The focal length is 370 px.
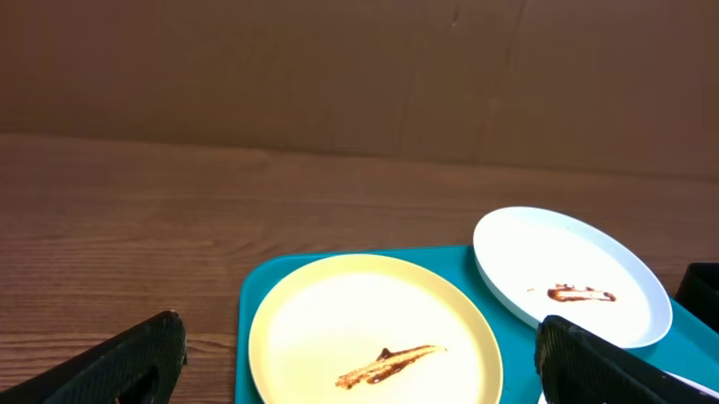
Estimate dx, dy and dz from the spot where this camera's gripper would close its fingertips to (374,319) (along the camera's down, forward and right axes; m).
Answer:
(0.064, 0.212, 0.012)

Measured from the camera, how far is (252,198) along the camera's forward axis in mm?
465

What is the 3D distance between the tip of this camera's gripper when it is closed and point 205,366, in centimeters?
21.4

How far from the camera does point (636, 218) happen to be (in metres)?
0.543

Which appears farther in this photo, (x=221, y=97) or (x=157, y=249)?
(x=221, y=97)

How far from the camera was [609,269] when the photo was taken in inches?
15.32

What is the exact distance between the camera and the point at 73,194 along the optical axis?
0.426 meters

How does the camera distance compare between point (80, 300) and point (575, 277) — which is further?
point (575, 277)

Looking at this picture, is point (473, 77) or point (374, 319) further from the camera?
point (473, 77)

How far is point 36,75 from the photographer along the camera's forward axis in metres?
0.517

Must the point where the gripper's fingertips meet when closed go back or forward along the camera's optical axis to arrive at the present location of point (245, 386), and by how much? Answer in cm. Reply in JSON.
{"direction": "forward", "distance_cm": 14.3}

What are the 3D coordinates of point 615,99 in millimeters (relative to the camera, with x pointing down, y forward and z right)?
(-179, 622, 437)

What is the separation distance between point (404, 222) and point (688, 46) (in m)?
0.566

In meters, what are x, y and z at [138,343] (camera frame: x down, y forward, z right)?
(0.030, 0.076, -0.047)

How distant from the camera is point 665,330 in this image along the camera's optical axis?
310 millimetres

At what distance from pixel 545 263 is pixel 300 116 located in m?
0.405

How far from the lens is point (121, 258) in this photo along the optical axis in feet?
1.123

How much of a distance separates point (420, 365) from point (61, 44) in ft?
2.018

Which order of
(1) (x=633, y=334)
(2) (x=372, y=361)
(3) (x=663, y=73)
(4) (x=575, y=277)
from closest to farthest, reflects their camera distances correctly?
(2) (x=372, y=361), (1) (x=633, y=334), (4) (x=575, y=277), (3) (x=663, y=73)

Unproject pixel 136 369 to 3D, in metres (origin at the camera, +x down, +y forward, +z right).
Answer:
(0.035, 0.076, -0.047)

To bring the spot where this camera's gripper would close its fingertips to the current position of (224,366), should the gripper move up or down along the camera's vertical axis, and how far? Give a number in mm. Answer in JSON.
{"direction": "down", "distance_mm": 84}

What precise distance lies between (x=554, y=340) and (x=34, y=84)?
0.708 m

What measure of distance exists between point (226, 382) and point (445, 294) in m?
0.188

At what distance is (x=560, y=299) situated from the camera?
13.67 inches

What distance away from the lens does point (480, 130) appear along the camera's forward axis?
0.626m

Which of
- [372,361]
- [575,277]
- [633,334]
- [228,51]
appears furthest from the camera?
[228,51]

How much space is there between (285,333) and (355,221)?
189 mm
